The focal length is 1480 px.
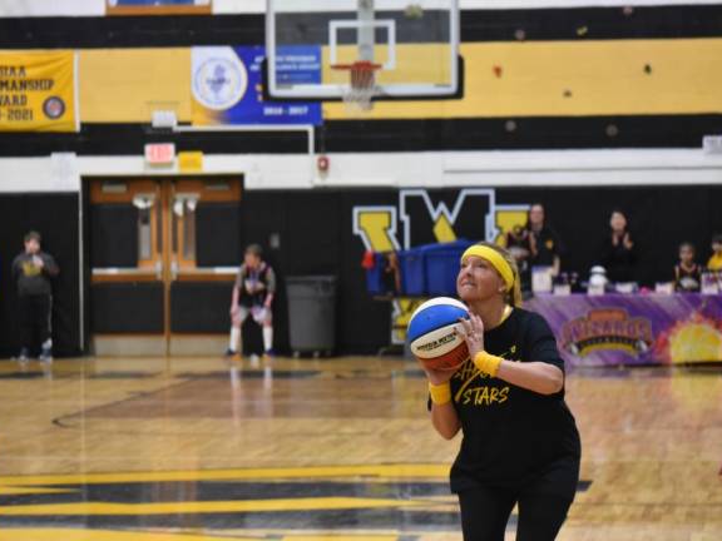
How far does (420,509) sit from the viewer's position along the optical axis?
10.2m

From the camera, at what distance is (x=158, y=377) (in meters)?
21.5

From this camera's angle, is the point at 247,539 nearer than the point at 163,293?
Yes

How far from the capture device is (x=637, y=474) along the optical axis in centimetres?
1166

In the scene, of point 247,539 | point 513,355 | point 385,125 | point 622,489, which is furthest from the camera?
point 385,125

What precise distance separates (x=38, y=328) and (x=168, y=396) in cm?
755

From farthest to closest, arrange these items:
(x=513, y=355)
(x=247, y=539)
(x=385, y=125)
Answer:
1. (x=385, y=125)
2. (x=247, y=539)
3. (x=513, y=355)

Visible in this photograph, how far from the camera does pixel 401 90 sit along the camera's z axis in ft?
65.7

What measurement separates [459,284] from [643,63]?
18938mm

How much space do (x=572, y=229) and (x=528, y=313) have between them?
723 inches

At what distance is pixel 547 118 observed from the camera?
2460 cm

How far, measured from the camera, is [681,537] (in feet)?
29.9

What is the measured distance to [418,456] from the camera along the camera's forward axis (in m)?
12.7

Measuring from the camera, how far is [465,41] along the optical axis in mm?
24694

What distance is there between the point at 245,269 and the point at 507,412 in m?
18.9

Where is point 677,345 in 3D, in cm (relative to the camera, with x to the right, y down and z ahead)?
(458, 108, 2144)

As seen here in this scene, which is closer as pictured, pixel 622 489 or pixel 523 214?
pixel 622 489

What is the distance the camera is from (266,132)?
25.2m

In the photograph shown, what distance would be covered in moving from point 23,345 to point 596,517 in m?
17.0

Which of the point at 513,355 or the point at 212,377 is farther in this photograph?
the point at 212,377

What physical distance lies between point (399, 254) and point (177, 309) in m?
4.44

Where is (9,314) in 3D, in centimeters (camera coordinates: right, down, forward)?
(-609, 77, 2559)

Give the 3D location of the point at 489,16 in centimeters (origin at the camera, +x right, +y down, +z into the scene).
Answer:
(214, -423, 2466)
